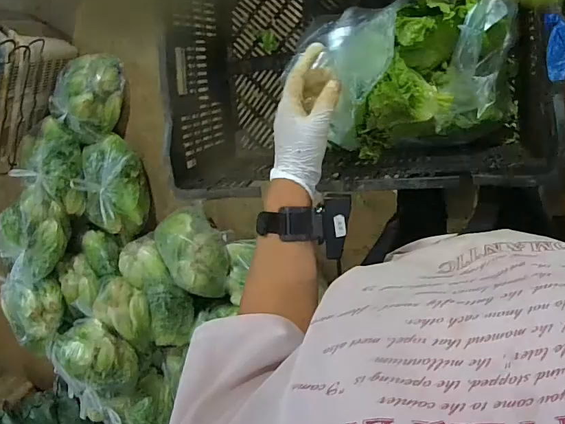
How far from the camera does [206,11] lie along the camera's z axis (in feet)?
2.473

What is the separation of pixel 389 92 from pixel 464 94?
0.123 m

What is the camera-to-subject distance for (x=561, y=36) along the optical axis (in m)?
0.410

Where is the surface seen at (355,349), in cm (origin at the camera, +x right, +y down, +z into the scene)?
(4.2, 8.8, 25.8)

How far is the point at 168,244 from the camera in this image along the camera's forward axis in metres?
1.358

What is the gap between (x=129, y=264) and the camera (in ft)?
4.616

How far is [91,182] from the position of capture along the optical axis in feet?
4.723

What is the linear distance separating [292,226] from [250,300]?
0.292 ft

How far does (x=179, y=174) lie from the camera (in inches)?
26.82

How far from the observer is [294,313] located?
0.420 m

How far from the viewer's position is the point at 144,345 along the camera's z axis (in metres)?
1.389

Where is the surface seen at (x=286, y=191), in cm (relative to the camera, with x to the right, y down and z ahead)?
(0.4, -2.1, 44.5)

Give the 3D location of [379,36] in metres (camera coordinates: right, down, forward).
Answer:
(0.117, -0.228, 0.505)

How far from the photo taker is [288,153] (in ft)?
1.449
